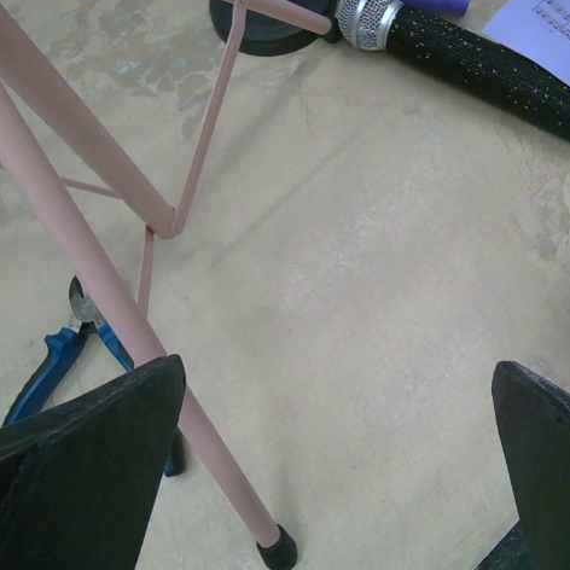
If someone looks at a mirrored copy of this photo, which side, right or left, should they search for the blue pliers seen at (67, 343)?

right

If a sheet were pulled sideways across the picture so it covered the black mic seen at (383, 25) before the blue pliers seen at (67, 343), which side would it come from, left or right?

right

